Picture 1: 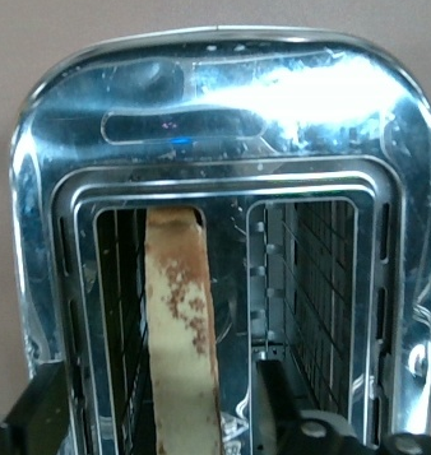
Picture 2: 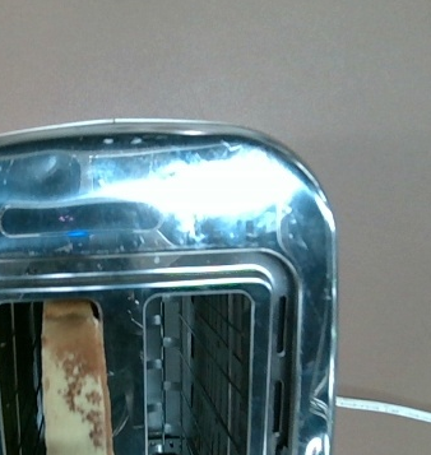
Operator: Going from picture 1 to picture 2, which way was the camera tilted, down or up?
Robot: up
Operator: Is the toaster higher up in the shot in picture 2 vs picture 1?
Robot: no
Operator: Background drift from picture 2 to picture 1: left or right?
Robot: right
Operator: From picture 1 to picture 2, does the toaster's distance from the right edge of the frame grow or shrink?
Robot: grow
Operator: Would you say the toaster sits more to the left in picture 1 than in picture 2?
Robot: no
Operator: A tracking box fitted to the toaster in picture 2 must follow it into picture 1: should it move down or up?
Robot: up
